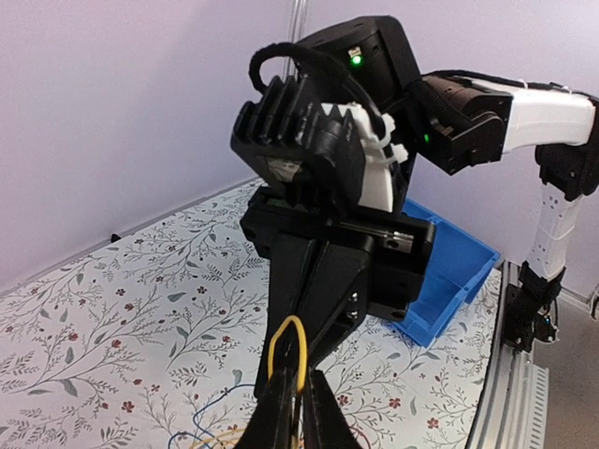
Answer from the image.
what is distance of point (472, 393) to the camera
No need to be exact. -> 15 inches
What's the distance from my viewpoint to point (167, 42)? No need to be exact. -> 21 inches
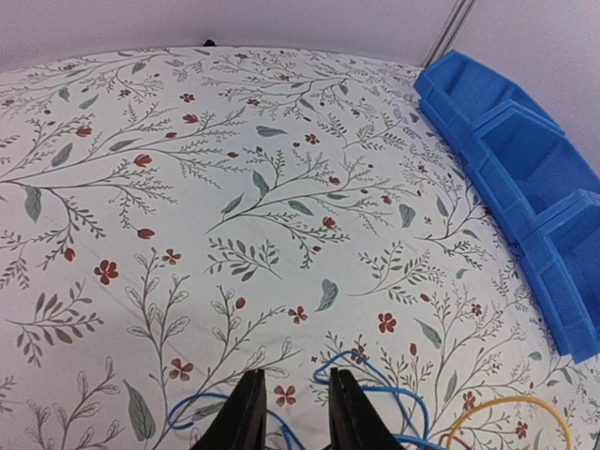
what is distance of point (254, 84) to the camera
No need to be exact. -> 14 inches
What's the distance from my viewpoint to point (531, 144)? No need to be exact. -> 15 inches
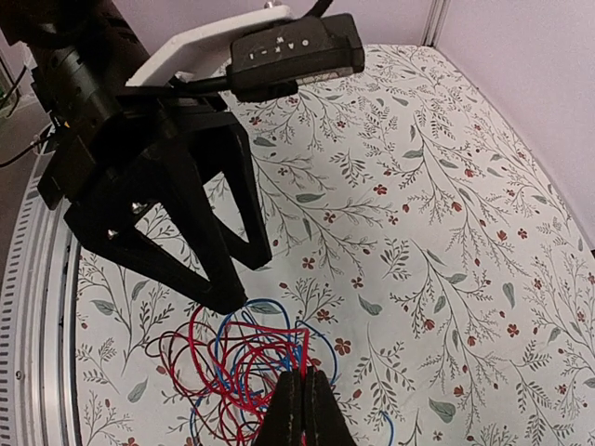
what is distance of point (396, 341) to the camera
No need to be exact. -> 11 inches
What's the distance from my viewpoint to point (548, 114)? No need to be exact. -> 16 inches
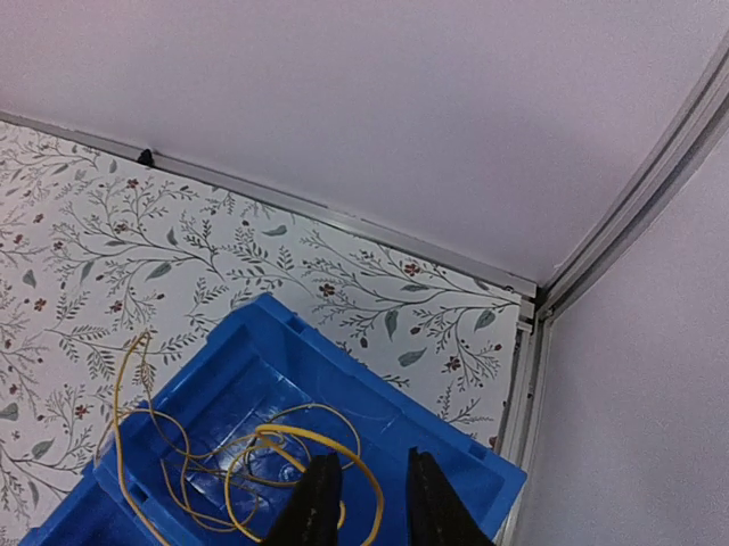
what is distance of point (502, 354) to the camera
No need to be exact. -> 14 inches
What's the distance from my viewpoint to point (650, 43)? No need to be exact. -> 8 inches
